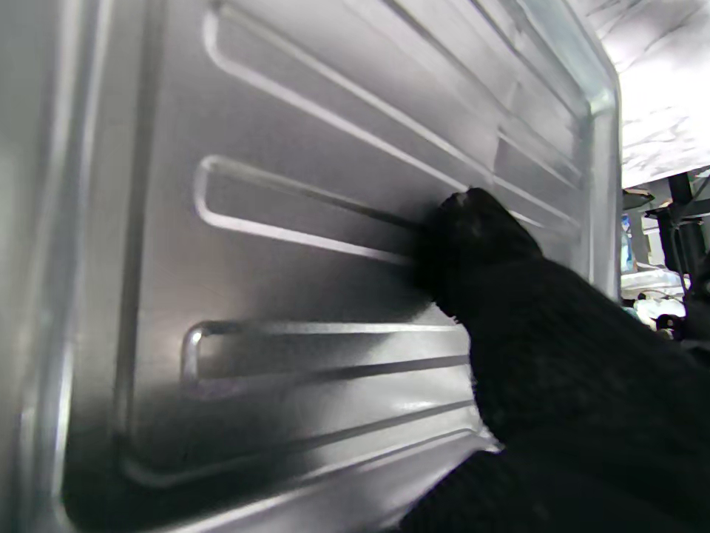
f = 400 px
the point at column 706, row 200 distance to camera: 0.918 m
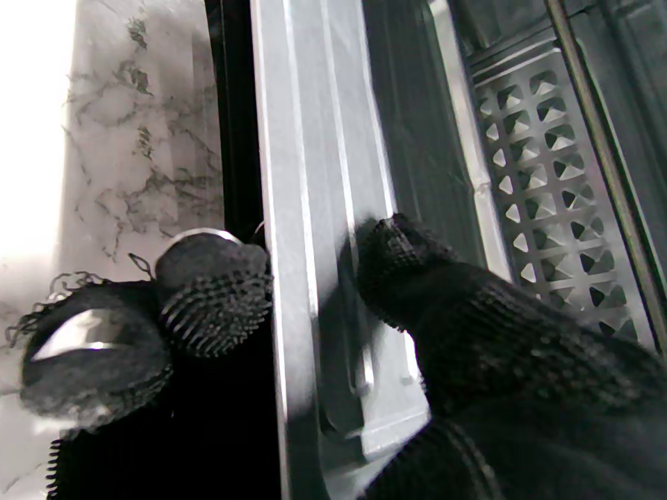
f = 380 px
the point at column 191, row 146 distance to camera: 0.175 m
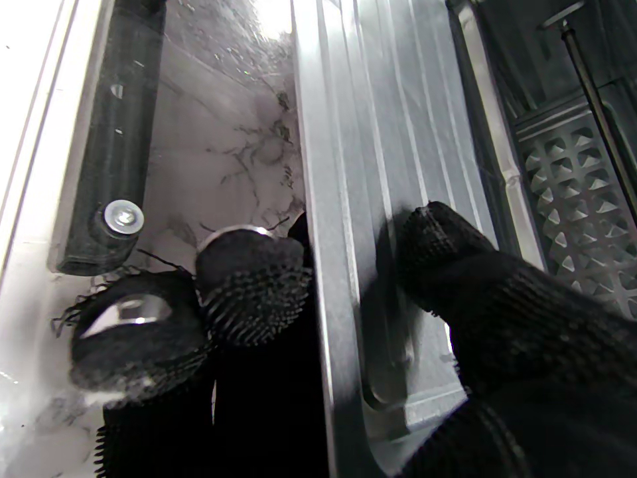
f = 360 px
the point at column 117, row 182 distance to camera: 0.116 m
